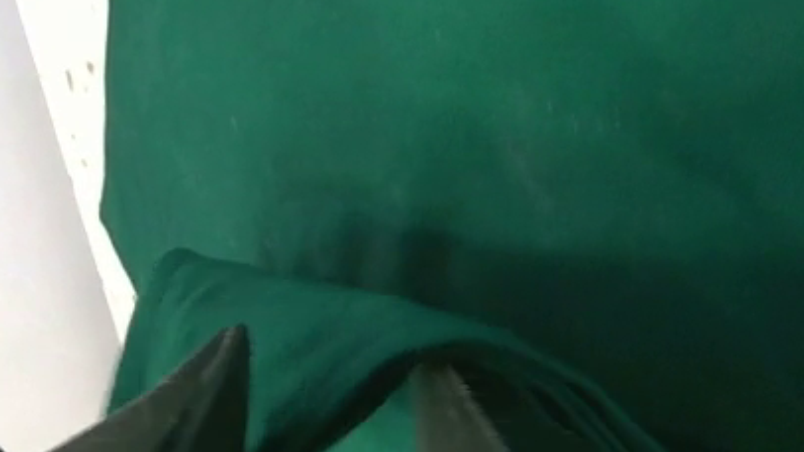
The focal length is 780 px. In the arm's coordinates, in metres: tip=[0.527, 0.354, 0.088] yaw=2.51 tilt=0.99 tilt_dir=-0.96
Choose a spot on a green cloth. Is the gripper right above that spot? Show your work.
Green cloth: at (561, 54)
Where the gripper would land: (560, 231)
Error right in the image ≈ -0.007 m
Error up in the image ≈ 0.040 m
Image right, in the arm's axes = (cos(yaw), sin(yaw)) = (cos(2.51), sin(2.51)) = (-0.807, 0.590)
Image up, in the arm's axes = (-sin(yaw), cos(yaw)) = (-0.590, -0.807)
Move = error right × image right + error up × image up = -0.007 × (-0.807, 0.590) + 0.040 × (-0.590, -0.807) = (-0.018, -0.036) m
Goal = tip + move = (0.527, 0.354) + (-0.018, -0.036) = (0.509, 0.318) m
Distance to move = √((-0.018)² + (-0.036)²) = 0.040 m
Lined up (within 0.02 m)? 0.040 ≥ 0.02, so no
